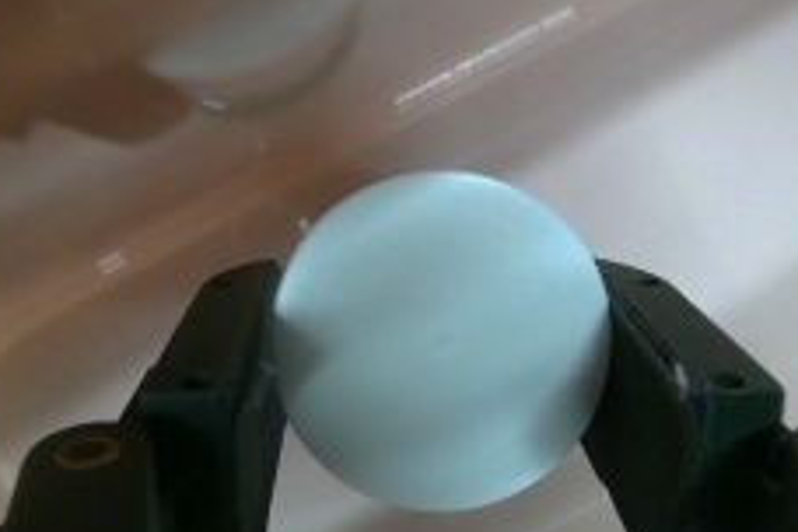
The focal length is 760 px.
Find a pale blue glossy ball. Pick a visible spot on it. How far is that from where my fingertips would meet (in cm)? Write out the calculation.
Where the fingertips would meet: at (422, 323), depth ≈ 11.4 cm
Pale blue glossy ball: at (439, 337), depth ≈ 8.8 cm
Forward = object depth − fingertip depth = 8.8 − 11.4 = -2.6 cm
Right of the fingertips ≈ 0.0 cm
Down from the fingertips ≈ 0.0 cm
Straight-line distance = √(forward² + right² + down²) = √((-2.6)² + 0.0² + 0.0²) = 2.6 cm
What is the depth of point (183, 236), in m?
0.14
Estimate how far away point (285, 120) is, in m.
0.14
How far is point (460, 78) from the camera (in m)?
0.14
